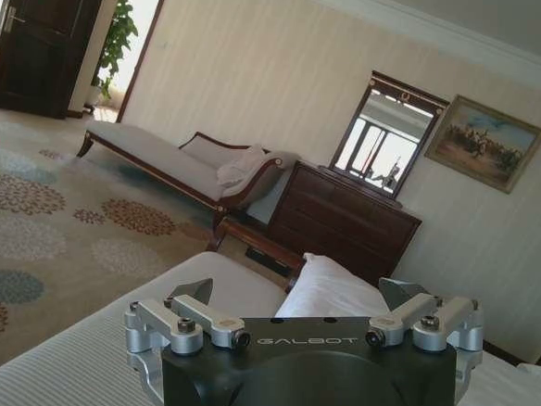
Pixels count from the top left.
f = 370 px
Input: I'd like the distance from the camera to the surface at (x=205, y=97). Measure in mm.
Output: 3817 mm
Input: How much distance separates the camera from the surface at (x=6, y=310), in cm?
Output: 146.5 cm
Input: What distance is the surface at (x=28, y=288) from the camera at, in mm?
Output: 1621 mm
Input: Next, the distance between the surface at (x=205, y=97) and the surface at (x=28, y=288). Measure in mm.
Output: 2676 mm
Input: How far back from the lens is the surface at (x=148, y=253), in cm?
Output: 235.9 cm
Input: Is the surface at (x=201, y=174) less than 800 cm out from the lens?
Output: yes
